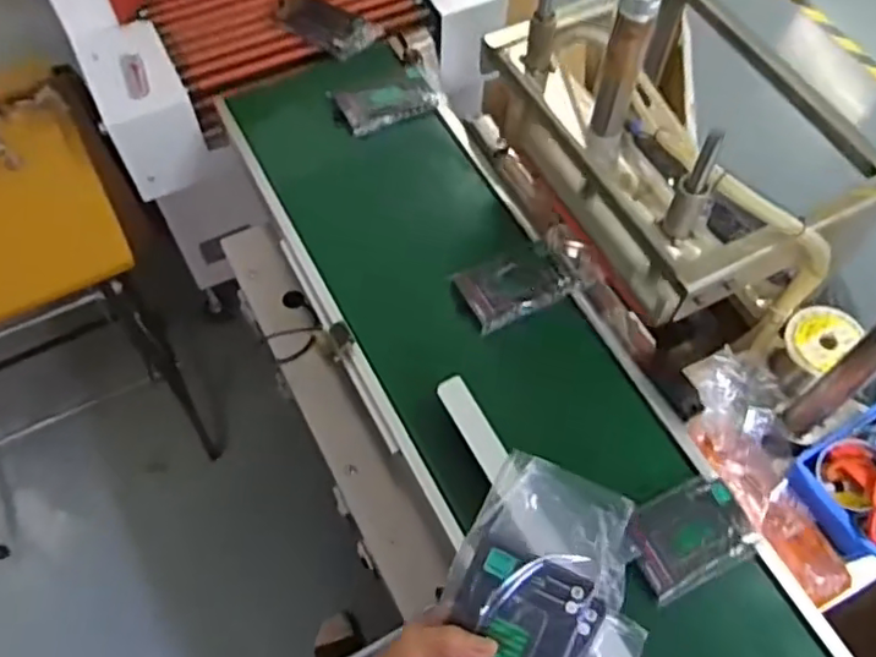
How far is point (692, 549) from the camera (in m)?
0.769
